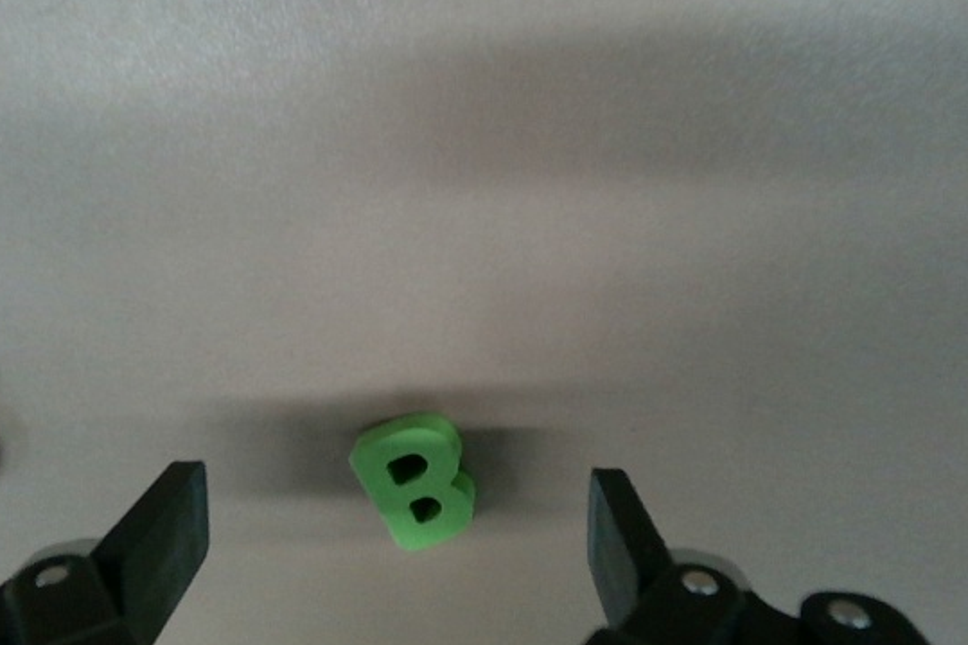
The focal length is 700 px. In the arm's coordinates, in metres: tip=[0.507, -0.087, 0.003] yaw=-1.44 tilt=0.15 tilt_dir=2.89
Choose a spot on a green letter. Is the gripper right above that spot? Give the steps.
Green letter: pixel (406, 459)
Going straight down, the gripper lands at: (399, 495)
Offset right in the image ≈ 0.001 m
Offset up in the image ≈ 0.007 m
Image right, in the arm's axes = (cos(yaw), sin(yaw)) = (cos(-1.44), sin(-1.44)) = (0.130, -0.991)
Image up, in the arm's axes = (-sin(yaw), cos(yaw)) = (0.991, 0.130)
Move = offset right × image right + offset up × image up = 0.001 × (0.130, -0.991) + 0.007 × (0.991, 0.130) = (0.007, 0.000) m
Target = tip + move = (0.507, -0.087) + (0.007, 0.000) = (0.514, -0.087) m
Length of the move = √(0.007² + 0.000²) = 0.007 m
Lined up (within 0.02 m)? 0.007 < 0.02, so yes
